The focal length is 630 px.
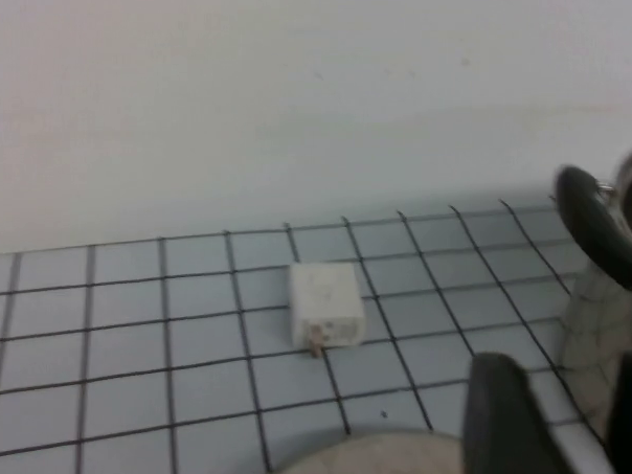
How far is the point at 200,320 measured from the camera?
430 mm

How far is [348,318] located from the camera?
0.410 m

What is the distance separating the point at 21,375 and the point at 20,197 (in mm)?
128

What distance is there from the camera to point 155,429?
1.181 ft

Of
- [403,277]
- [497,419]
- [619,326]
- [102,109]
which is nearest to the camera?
[497,419]

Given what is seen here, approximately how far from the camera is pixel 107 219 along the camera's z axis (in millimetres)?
469

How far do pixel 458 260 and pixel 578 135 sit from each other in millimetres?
158

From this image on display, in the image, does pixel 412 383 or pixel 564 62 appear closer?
pixel 412 383

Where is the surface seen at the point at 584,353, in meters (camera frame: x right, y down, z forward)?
(0.162, 0.070, 0.385)

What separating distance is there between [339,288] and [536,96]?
23.0 centimetres

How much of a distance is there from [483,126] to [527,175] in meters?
0.080

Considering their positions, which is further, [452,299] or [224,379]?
[452,299]

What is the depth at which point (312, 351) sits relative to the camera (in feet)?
1.358

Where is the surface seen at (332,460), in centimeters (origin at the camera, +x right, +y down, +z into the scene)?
(0.9, 12.4, 35.1)

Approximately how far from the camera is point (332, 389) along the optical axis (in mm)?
393

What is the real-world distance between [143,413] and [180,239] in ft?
0.539

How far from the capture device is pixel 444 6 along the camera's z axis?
43.2cm

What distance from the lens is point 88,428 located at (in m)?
0.356

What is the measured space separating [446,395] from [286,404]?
0.101 metres

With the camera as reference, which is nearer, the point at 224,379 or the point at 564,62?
the point at 224,379

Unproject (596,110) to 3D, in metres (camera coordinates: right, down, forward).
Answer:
(0.236, -0.106, 0.535)

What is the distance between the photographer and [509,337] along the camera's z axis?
443mm

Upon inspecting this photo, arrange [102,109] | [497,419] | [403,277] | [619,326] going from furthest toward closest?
[403,277], [102,109], [619,326], [497,419]
